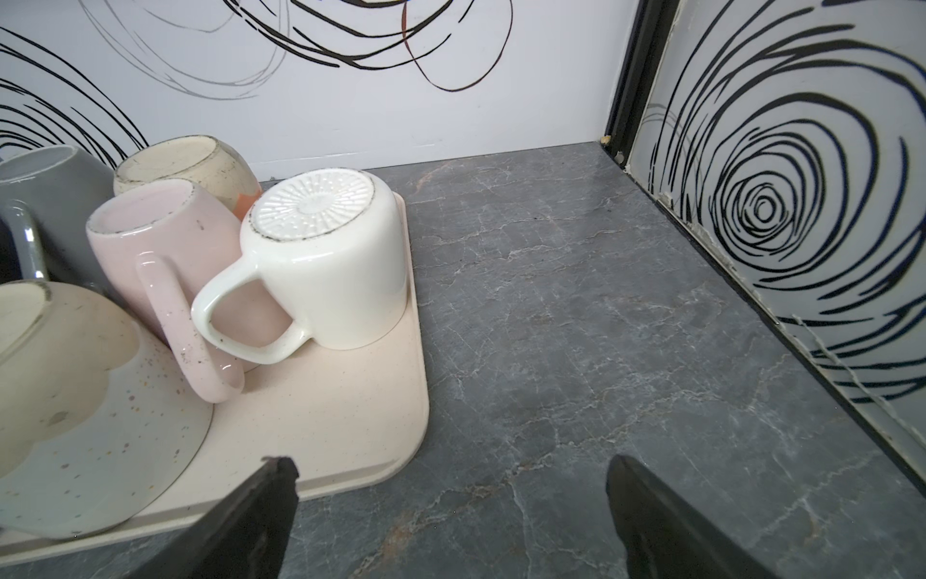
The mug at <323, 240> is the target; the vertical direction the tray at <333, 408> needs to travel in the image is up.
Increasing the gripper's distance from the tray at <333, 408> requires a lateral move to the right.
For the mug to be centred across the width of the image, it must move to the right.
